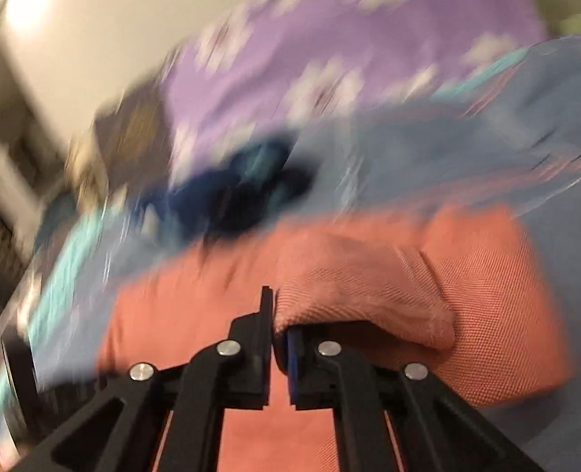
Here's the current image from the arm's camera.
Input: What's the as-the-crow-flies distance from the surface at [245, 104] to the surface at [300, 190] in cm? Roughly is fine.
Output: 59 cm
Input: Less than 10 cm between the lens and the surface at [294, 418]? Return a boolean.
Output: false
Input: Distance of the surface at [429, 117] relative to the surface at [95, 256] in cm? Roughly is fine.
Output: 86 cm
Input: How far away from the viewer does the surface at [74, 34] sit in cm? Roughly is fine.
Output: 84 cm
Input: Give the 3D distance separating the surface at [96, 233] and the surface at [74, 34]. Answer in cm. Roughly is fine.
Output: 120 cm
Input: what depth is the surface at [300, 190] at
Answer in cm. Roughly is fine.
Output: 41 cm
